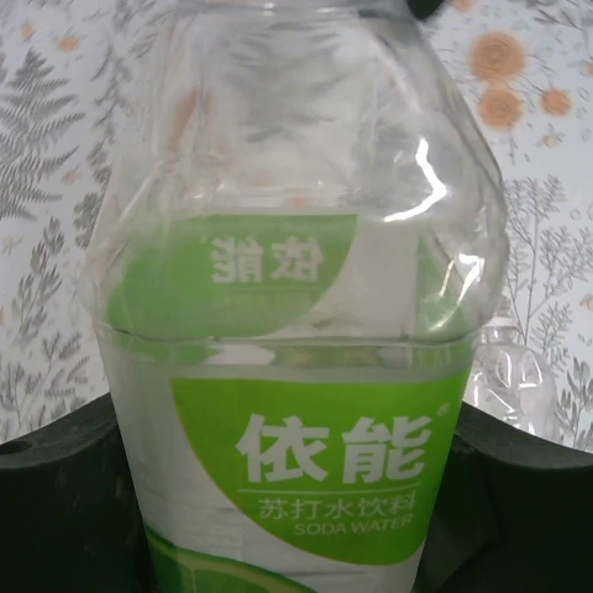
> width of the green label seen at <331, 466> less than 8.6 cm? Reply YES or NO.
YES
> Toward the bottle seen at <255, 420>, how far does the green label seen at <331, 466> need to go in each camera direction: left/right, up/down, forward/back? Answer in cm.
Left by 1.1 cm, up by 0.8 cm and back by 0.3 cm
